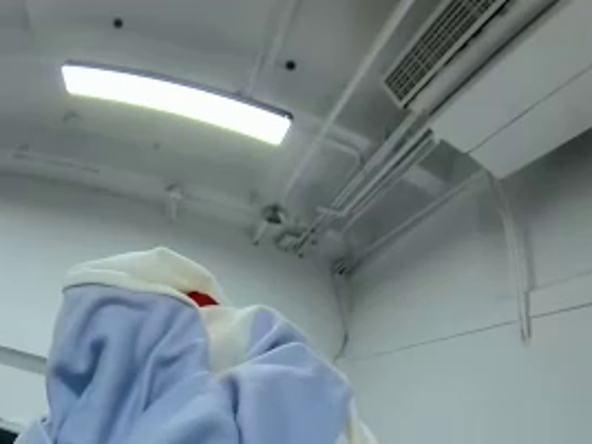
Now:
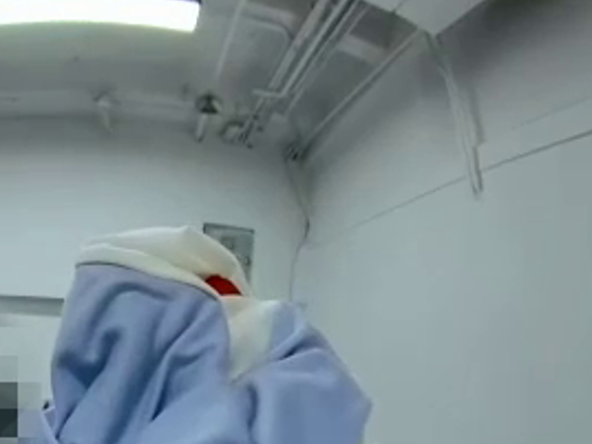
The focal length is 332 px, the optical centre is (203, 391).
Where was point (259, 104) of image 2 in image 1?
[319, 220]
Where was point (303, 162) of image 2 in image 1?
[349, 277]
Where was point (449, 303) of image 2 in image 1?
[488, 443]
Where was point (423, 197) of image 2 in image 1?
[469, 334]
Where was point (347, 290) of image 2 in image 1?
[383, 411]
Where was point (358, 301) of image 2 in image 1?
[394, 424]
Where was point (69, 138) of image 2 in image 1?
[135, 219]
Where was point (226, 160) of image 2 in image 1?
[278, 265]
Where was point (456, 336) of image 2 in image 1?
out of view
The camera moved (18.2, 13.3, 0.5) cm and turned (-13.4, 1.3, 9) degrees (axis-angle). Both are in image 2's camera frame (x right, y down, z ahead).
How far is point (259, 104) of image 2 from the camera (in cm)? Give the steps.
Same point in image 1: (319, 220)
Lens distortion: too large to triangulate
Depth by eye ~ 202.5 cm
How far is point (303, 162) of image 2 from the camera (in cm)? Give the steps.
Same point in image 1: (349, 277)
Lens distortion: too large to triangulate
Depth by eye ~ 263.9 cm
